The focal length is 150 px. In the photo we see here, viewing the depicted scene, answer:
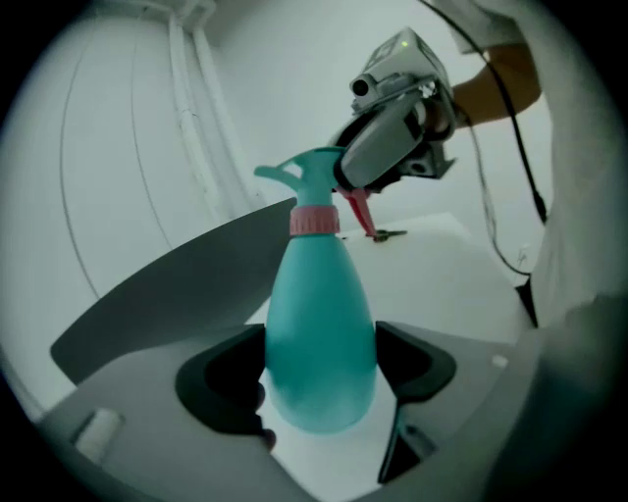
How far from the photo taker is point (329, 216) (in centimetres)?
10.1

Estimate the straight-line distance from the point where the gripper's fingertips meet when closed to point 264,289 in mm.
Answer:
354

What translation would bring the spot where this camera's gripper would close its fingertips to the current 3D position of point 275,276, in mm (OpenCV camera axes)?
(-137, 31, 346)

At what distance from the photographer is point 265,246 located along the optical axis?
1.409 ft

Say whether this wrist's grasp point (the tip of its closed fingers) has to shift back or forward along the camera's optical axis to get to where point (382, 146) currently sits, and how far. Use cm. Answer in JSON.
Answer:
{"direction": "back", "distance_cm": 3.2}

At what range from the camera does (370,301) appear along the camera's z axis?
297 mm

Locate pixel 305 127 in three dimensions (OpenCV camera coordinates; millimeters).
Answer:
(-51, -612, 612)

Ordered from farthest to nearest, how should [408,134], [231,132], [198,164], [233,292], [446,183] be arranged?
[231,132]
[446,183]
[198,164]
[233,292]
[408,134]

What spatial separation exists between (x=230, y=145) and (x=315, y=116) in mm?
435

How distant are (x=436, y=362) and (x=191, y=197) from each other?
735 mm

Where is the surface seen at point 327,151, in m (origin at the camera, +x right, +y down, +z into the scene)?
(0.008, -0.068, 0.090)

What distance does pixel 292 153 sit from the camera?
2.289 feet

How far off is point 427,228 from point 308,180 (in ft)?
1.846

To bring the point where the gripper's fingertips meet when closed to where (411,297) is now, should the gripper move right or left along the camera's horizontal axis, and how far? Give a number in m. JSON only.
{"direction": "right", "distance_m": 0.183}

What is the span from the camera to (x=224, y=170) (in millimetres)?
583

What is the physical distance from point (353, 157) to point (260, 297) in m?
0.420

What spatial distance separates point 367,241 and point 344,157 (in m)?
0.507

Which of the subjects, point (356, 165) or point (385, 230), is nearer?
point (356, 165)

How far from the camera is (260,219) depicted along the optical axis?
1.371 feet

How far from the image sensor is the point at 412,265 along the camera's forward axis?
0.339 m

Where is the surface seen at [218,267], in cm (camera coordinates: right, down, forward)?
(-22.6, 3.9, 30.6)

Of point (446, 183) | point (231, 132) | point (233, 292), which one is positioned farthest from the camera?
point (231, 132)

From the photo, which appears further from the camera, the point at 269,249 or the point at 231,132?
the point at 231,132

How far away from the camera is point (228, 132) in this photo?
0.544 meters

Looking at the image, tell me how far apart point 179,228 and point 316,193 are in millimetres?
591

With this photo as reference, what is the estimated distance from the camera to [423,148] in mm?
112
